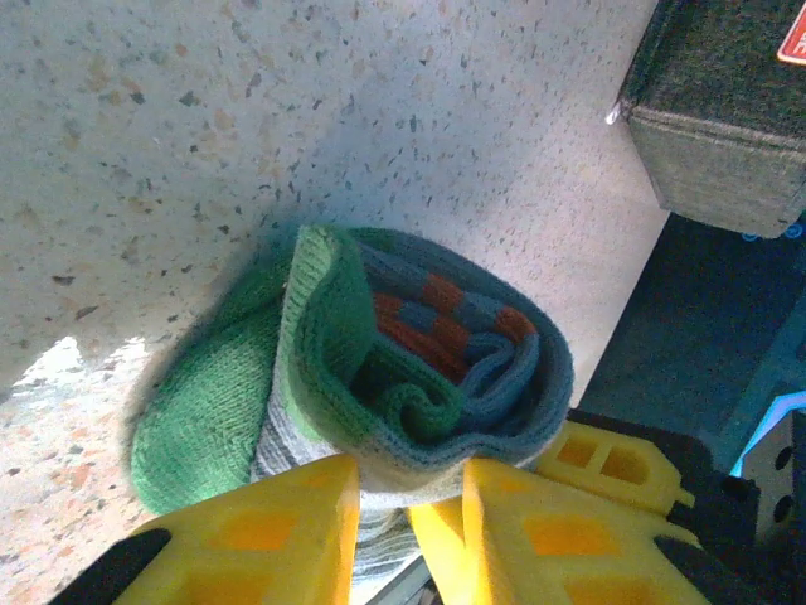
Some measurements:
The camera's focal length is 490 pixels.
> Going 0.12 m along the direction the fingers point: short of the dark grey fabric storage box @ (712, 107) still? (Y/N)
Y
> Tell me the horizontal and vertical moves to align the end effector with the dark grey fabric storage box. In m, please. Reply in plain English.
Translate 0.15 m to the right and 0.05 m up.
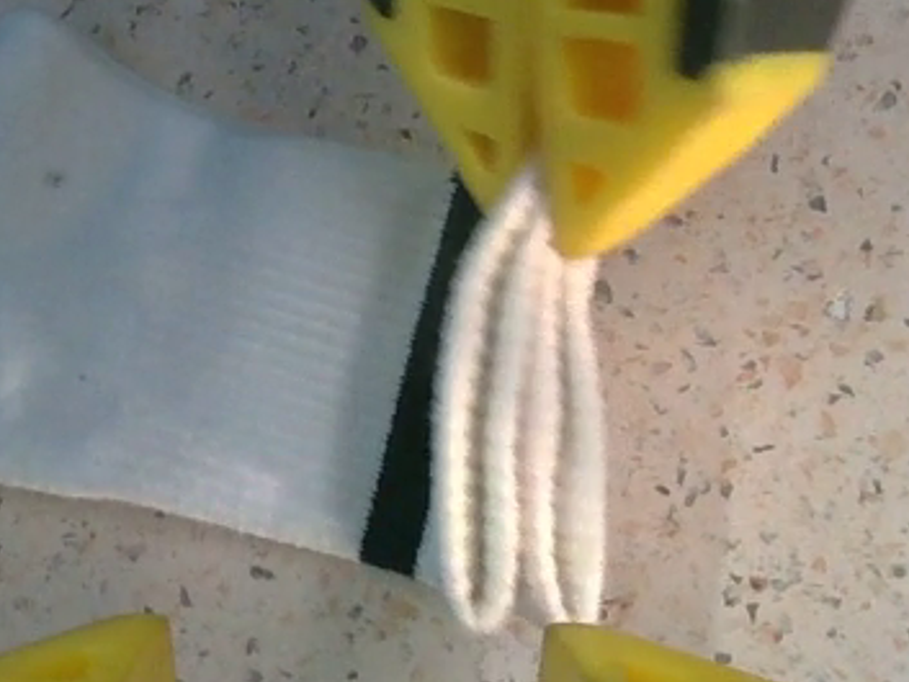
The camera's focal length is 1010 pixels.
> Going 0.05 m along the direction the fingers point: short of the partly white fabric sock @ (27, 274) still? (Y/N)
Y
